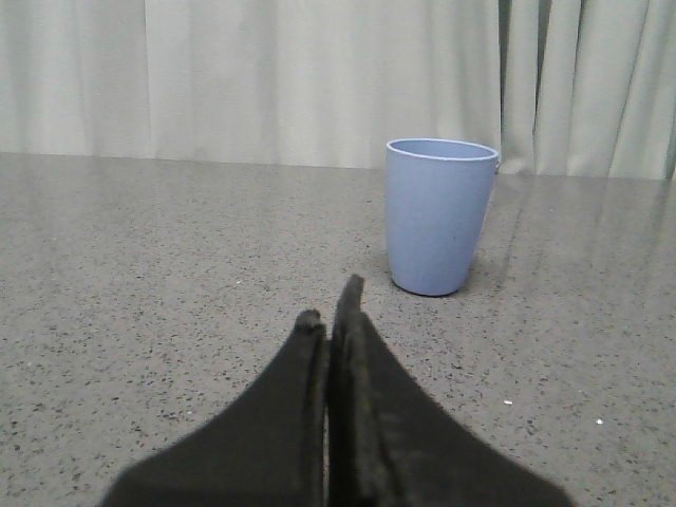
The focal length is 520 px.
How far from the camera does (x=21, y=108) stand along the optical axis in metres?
0.729

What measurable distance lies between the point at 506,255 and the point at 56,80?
0.634 metres

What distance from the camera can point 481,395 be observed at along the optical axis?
0.899 ft

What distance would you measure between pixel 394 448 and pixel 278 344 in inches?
9.96

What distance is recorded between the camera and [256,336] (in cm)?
31.8

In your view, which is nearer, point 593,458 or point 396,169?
point 593,458

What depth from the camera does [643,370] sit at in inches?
12.03

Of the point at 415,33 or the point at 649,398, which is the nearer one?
the point at 649,398

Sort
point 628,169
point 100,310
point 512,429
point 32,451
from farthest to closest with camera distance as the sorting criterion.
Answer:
point 628,169 > point 100,310 > point 512,429 > point 32,451

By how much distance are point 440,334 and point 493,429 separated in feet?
0.289

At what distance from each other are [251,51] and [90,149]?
0.276 m

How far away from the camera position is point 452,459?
0.063 m

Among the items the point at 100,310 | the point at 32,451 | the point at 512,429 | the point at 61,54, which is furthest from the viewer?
the point at 61,54

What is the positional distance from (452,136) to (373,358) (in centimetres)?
73.3

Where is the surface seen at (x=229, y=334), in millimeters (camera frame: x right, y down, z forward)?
(-67, 64, 319)

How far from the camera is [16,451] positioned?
0.221 m

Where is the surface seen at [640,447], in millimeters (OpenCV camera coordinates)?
(140, 101, 243)

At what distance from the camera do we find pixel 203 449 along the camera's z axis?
0.062m

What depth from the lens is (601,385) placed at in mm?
289

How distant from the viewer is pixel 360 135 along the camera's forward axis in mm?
777

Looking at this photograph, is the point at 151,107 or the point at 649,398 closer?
the point at 649,398

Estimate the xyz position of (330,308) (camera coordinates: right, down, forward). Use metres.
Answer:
(-0.006, 0.055, 0.358)

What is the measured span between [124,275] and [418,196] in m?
0.226
